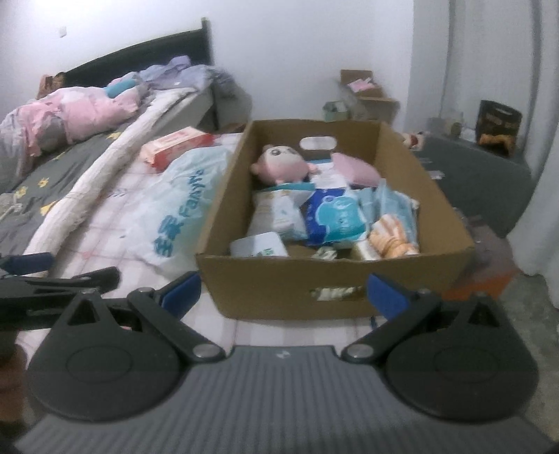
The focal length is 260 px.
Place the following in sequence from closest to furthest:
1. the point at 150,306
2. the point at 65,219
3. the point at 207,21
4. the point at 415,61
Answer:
the point at 150,306 < the point at 65,219 < the point at 415,61 < the point at 207,21

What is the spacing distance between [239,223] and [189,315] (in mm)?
148

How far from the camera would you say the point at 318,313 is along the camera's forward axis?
29.6cm

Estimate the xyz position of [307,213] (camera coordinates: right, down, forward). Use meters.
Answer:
(0.037, -0.003, 0.420)

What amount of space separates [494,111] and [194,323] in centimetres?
123.9

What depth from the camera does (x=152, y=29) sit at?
1.516 meters

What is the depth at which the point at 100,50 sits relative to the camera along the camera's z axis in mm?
1530

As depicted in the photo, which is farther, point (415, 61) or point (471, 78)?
point (415, 61)

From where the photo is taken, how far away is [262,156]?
48.9 cm

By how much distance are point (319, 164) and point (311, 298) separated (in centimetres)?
34.6

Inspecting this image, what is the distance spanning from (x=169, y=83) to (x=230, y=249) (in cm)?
158.9

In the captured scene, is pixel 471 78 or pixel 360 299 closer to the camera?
pixel 360 299

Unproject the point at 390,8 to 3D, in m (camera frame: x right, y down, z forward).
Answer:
(0.728, -1.429, 1.264)

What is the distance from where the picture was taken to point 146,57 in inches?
62.83

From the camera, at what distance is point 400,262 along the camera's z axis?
0.234 m

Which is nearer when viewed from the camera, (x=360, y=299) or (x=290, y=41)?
(x=360, y=299)

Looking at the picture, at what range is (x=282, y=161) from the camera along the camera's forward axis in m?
0.478

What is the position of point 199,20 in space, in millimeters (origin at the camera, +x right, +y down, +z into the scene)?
(-662, -1512, 1528)

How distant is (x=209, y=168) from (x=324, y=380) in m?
0.372

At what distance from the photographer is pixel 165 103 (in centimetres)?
106.5

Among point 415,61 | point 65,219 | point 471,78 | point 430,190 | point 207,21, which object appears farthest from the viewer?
point 207,21

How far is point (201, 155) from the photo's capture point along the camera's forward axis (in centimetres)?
41.1

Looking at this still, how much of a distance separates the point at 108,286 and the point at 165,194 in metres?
0.207
